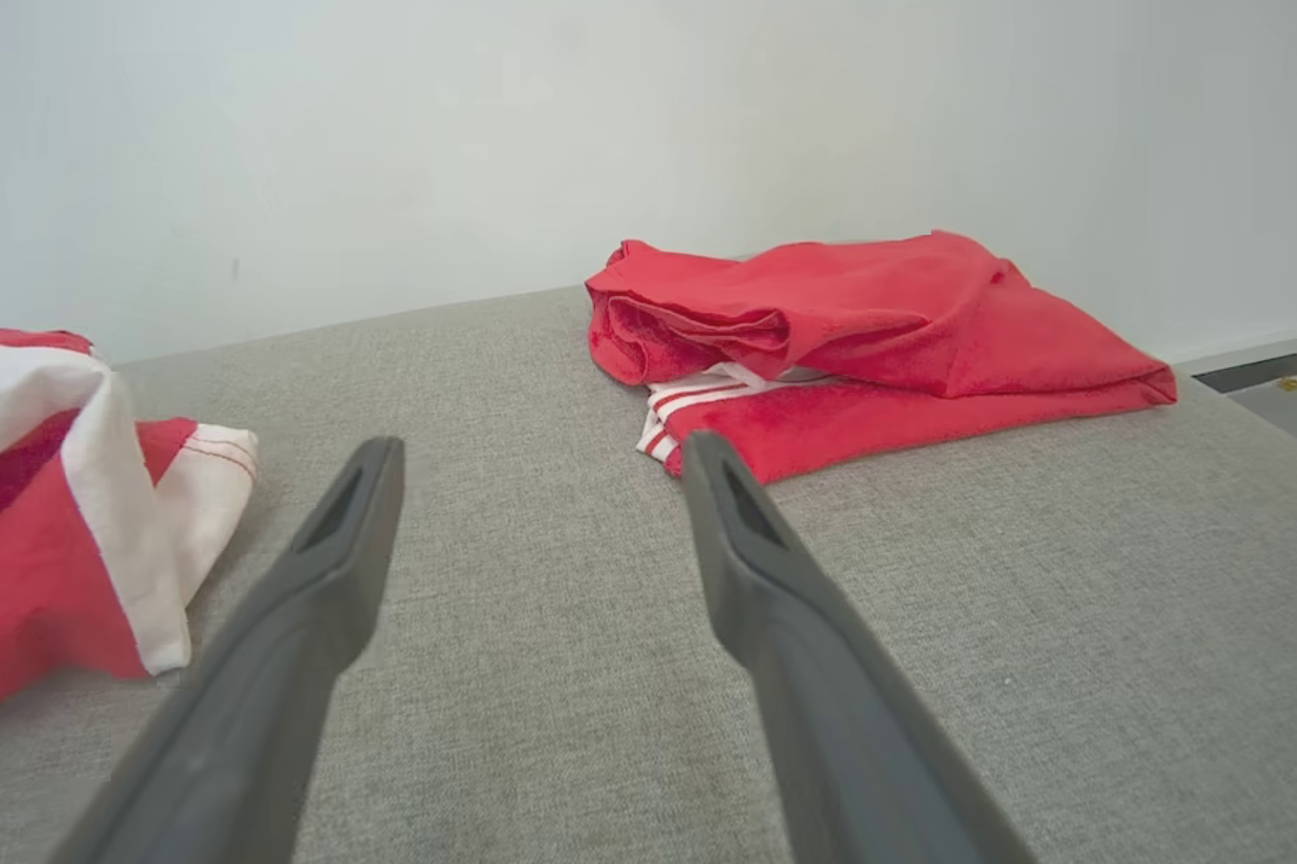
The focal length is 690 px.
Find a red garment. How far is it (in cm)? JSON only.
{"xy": [842, 352], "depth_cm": 23.9}
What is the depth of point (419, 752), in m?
0.176
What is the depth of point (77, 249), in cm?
51.2
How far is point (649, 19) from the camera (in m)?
0.493
